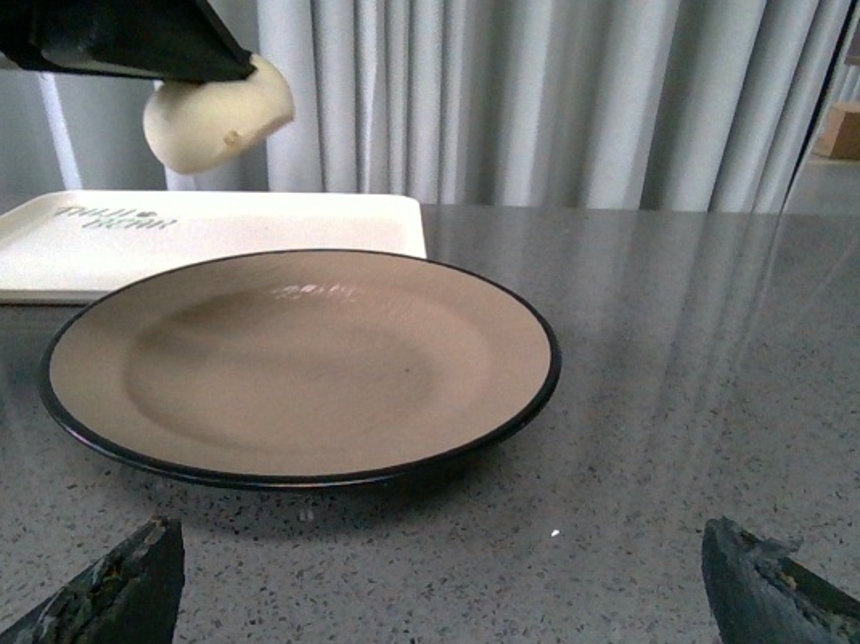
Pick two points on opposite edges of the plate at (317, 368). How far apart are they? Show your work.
True size: about 21.0 cm
Opposite edges: (40, 387), (558, 351)
Apparent size = sqrt((558 - 40)^2 + (387 - 351)^2) = 519 px
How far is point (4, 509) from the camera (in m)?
0.256
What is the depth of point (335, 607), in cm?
21.4
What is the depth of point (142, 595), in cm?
8.3
